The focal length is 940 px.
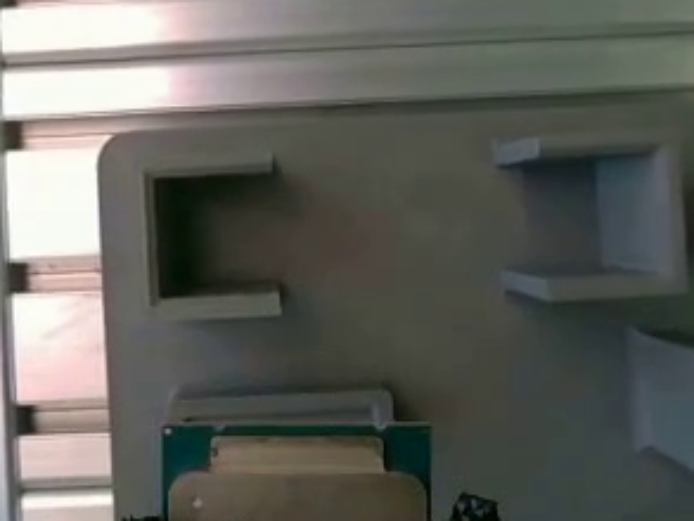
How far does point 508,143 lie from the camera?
0.259m

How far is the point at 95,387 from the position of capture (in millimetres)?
259

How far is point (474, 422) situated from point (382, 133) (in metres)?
0.082

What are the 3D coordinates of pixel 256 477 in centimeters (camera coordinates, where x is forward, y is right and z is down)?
(15.7, -1.5, 3.5)

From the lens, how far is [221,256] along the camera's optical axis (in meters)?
0.254

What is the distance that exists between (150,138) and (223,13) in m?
0.041

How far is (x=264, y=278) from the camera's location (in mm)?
255

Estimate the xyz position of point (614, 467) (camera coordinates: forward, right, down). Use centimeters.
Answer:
(26.7, 7.1, 5.5)

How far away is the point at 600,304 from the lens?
0.865 feet

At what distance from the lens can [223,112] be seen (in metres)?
0.259

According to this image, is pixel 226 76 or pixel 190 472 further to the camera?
pixel 226 76

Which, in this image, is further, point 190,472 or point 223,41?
point 223,41

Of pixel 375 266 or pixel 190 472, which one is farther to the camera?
pixel 375 266

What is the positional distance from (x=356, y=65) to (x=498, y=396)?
98mm

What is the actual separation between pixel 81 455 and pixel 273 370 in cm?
6.0

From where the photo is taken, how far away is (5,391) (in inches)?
10.15

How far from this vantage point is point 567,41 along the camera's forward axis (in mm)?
266

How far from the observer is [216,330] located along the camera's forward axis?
25.5 centimetres

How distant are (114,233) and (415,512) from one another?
12.8 cm

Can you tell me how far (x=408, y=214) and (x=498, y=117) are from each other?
0.036 m

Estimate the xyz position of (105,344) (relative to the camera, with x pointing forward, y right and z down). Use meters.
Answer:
(0.253, -0.066, 0.023)
